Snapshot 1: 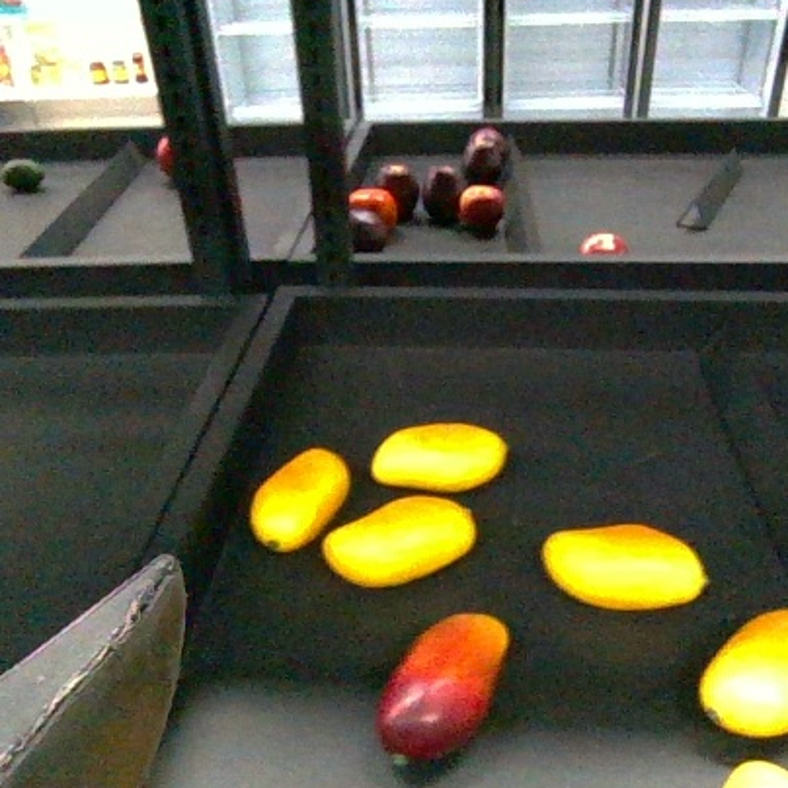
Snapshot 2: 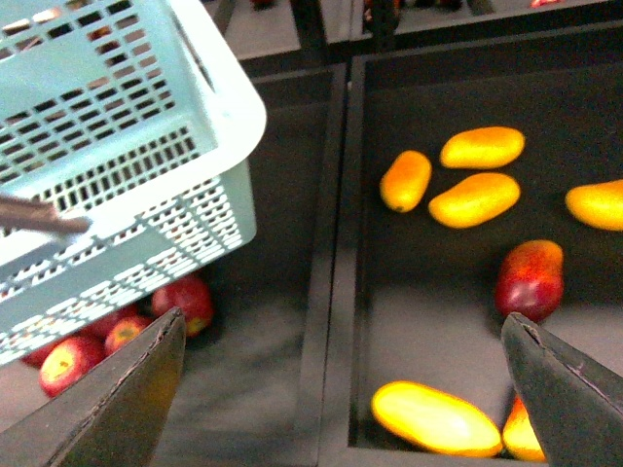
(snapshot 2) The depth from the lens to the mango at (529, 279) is 42.1 cm.
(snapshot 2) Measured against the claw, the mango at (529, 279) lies right.
